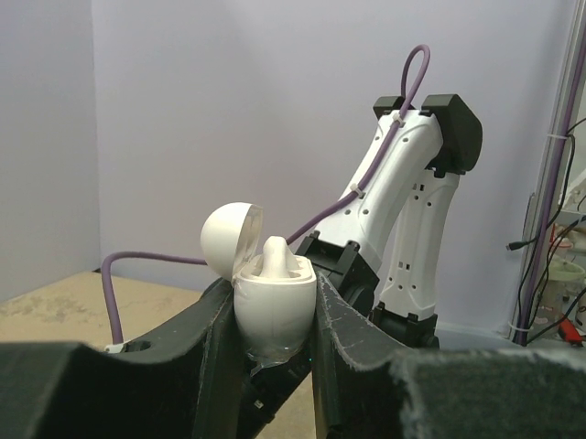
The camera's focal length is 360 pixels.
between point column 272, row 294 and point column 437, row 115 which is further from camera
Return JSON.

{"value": "point column 437, row 115"}

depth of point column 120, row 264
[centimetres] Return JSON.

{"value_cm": 96}

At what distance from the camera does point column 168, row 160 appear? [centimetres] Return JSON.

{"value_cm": 87}

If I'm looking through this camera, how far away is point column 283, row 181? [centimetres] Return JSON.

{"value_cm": 81}

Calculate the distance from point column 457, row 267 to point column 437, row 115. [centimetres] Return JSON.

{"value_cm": 47}

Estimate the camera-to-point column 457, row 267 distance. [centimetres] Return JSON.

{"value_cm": 76}

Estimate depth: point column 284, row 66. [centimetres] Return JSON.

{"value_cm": 76}

